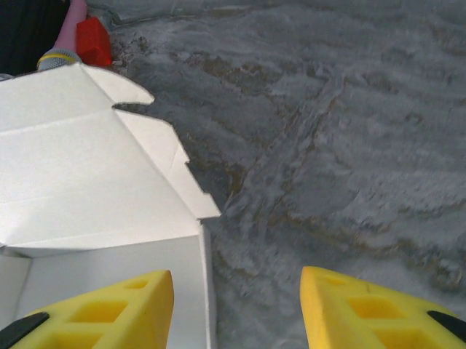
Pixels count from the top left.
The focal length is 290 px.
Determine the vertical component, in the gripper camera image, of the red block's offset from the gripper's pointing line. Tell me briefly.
3.0 in up relative to the gripper axis.
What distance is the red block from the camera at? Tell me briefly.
14.1 in from the camera.
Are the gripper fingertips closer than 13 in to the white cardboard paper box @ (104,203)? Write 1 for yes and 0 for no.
1
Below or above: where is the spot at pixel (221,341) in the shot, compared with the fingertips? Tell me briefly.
The spot at pixel (221,341) appears below the fingertips in the shot.
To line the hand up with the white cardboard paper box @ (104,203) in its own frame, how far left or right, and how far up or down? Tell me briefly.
You'd move 3.8 in left and 1.4 in down.
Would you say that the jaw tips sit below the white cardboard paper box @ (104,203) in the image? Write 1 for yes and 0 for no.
1.
